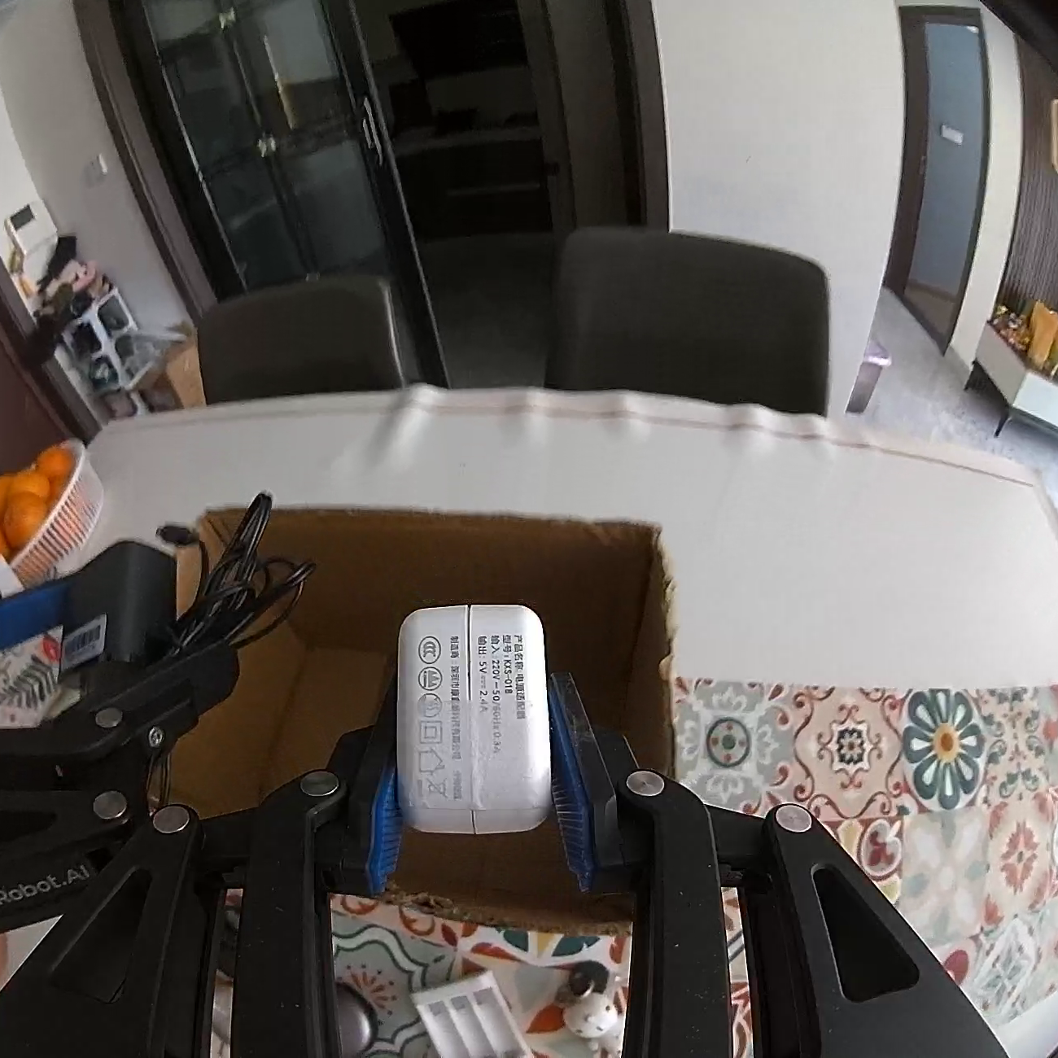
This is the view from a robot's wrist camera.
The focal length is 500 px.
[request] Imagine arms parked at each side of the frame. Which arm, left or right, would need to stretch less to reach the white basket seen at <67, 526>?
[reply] Left.
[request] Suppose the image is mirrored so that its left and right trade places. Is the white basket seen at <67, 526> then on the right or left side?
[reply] Right.
